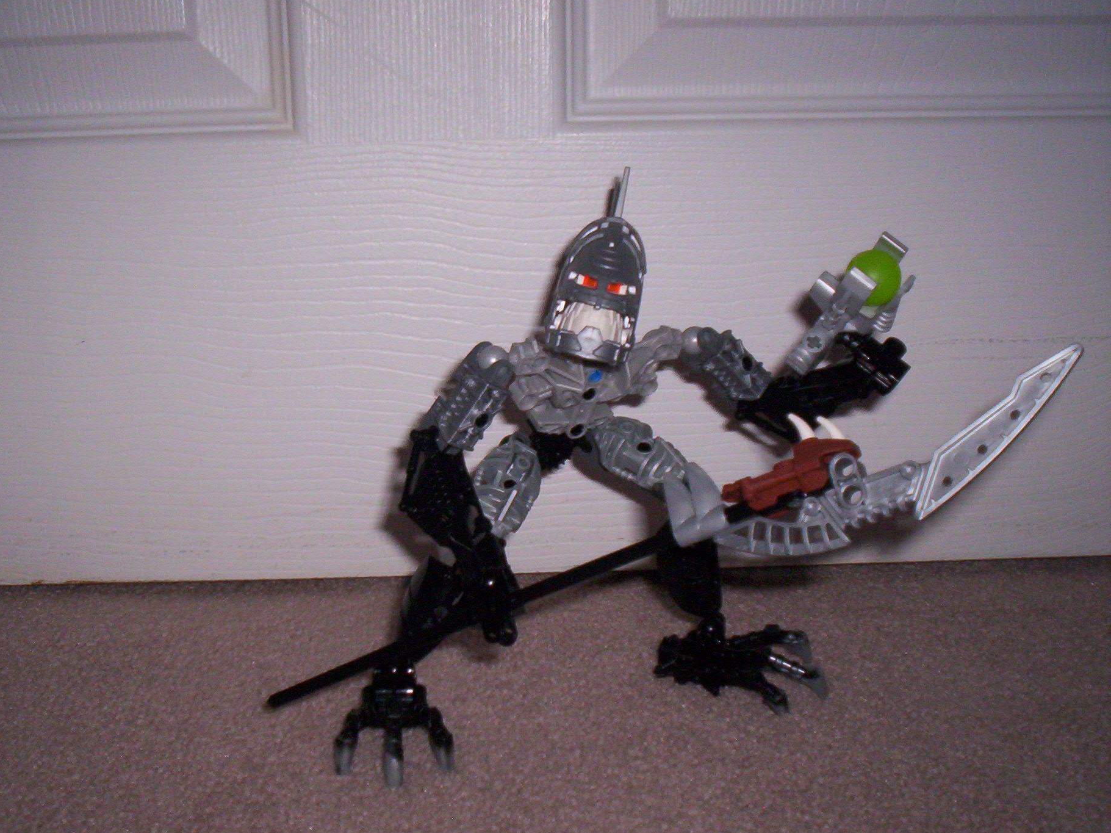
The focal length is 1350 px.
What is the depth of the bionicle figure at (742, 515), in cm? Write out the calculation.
Endpoints: (891, 234), (442, 766)
Actual span ≈ 21.8 cm
Apparent span = √((891 − 442)² + (766 − 234)²) = 696 px
Distance = focal length × actual span ÷ apparent span = 1350 × 21.8 ÷ 696 = 42.3 cm
